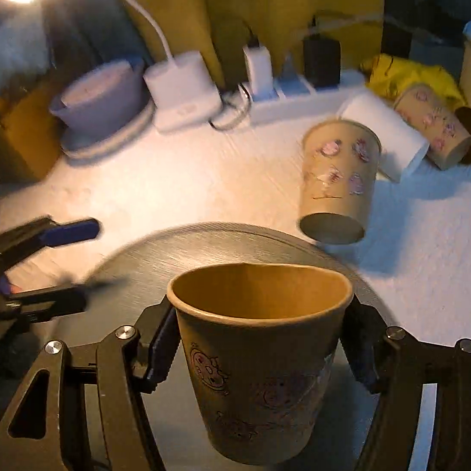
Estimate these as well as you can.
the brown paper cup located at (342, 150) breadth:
6 centimeters
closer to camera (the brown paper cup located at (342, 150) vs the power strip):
The brown paper cup
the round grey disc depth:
22 centimeters
